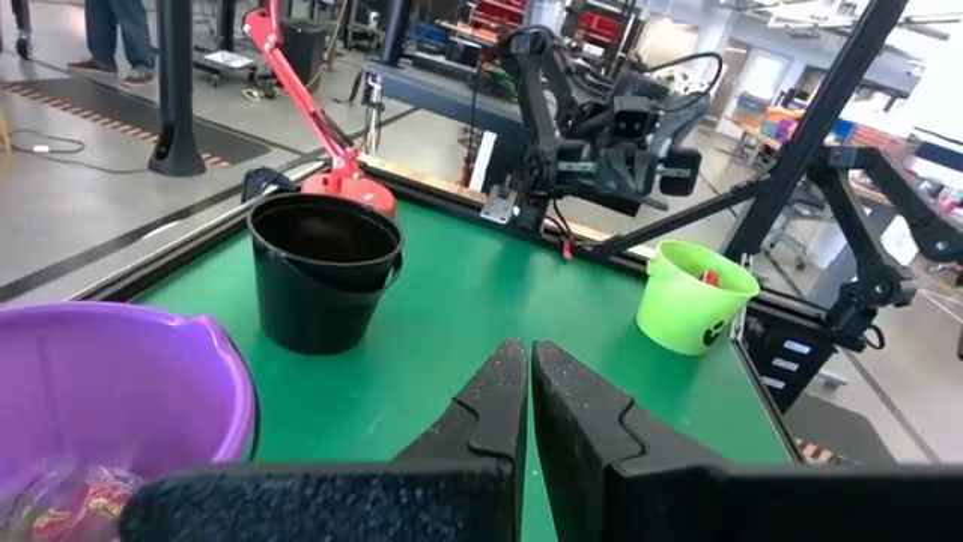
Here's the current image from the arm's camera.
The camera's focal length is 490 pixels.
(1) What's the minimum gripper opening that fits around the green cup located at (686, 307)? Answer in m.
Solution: Best guess: 0.117 m.
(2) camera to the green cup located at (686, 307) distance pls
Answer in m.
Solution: It's 0.646 m away.
